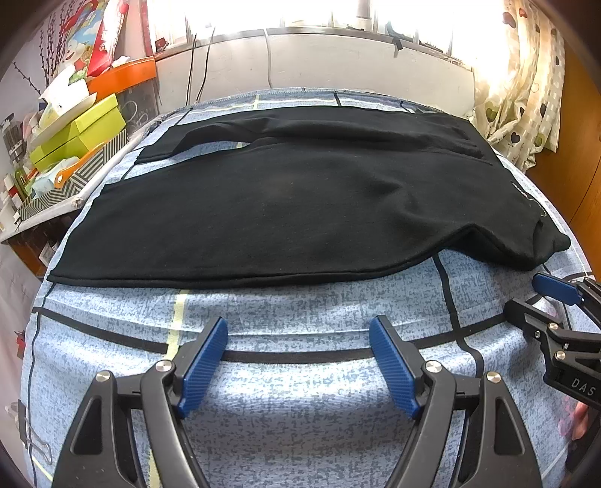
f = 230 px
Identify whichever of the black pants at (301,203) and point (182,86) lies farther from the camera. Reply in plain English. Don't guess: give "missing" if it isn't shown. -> Probably point (182,86).
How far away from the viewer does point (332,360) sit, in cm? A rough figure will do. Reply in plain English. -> The camera is 11 cm from point (332,360).
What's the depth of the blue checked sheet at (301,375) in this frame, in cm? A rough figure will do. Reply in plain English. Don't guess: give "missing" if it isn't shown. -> It's 10 cm away.
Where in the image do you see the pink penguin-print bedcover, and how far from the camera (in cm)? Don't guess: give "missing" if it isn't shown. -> missing
